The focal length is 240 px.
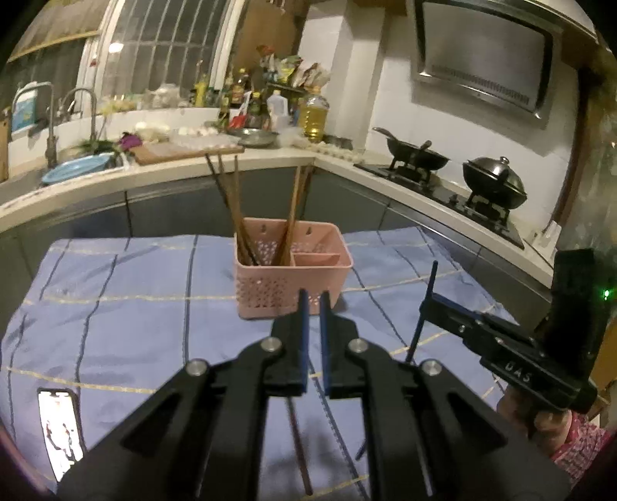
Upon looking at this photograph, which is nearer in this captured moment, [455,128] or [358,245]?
[358,245]

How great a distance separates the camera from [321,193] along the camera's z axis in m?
1.026

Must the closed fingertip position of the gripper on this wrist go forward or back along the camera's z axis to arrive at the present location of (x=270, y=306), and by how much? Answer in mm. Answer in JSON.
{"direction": "forward", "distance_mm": 204}

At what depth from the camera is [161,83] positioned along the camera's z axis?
885 mm

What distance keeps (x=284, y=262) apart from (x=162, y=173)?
0.473m

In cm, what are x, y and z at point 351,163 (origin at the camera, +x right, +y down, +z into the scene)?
(17.5, -35.9, 101.1)

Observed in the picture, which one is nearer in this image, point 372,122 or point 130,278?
point 130,278

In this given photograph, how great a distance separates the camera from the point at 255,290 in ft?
1.010

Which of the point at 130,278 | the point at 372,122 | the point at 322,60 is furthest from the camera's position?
the point at 372,122

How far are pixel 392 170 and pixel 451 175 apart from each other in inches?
15.42

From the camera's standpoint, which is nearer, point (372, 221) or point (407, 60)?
point (372, 221)

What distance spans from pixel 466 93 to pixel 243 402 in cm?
131.6

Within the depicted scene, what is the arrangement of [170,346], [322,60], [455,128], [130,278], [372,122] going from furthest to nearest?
[372,122]
[322,60]
[455,128]
[130,278]
[170,346]

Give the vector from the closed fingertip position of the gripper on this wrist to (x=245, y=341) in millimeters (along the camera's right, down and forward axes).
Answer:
(-93, 101, 172)

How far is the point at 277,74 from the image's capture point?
1.007 m

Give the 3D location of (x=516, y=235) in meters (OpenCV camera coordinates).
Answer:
(0.810, -0.034, 0.686)

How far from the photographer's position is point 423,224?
0.767 meters

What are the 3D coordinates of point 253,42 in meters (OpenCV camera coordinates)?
(-0.340, -1.164, 0.981)

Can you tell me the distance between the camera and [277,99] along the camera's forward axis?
106.0 cm

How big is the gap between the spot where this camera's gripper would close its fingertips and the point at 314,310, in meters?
0.236

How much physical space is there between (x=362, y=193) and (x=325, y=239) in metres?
0.552

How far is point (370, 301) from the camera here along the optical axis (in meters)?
0.434

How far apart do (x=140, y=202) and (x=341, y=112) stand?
1.223m

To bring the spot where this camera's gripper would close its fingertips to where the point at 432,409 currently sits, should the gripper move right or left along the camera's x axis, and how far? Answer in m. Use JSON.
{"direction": "right", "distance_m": 0.035}

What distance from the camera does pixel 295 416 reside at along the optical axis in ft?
0.751

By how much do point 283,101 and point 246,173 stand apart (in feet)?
1.914

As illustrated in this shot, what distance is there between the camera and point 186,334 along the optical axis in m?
0.279
